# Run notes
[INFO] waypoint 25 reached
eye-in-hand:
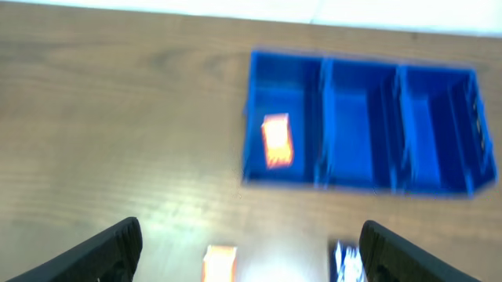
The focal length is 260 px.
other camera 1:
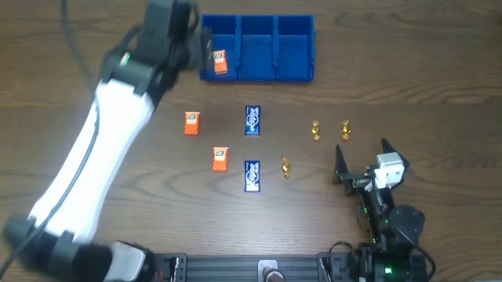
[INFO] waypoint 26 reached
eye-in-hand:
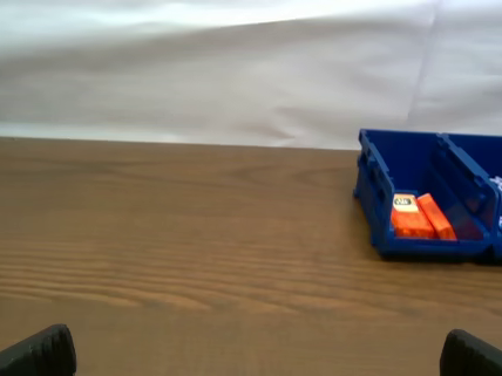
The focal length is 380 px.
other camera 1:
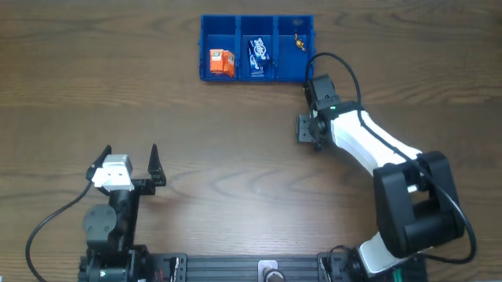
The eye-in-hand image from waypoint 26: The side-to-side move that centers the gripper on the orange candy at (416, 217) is 0.152 m to the right.
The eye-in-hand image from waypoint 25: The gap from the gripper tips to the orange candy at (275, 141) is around 0.242 m.
